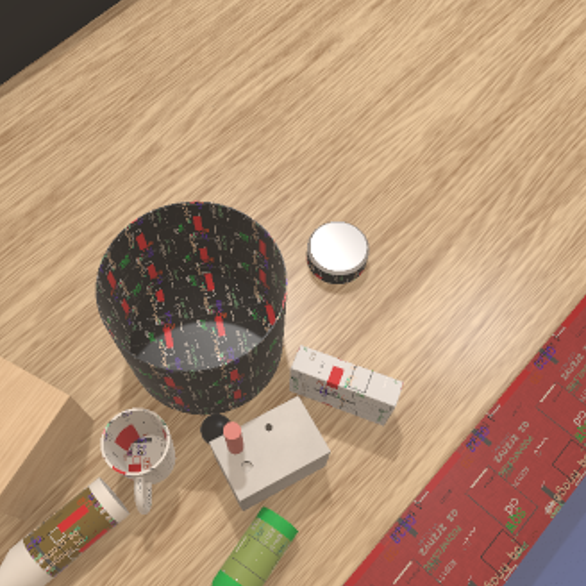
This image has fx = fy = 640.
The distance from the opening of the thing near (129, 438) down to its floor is 9 centimeters.
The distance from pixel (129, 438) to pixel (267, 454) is 18 centimeters.
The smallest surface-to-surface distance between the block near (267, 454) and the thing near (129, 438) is 4 centimeters.
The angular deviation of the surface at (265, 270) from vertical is 1°.
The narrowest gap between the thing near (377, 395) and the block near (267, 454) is 3 centimeters.
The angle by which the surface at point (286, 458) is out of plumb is 90°.
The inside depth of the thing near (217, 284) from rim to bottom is 17 centimeters.
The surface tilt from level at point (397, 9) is 0°.
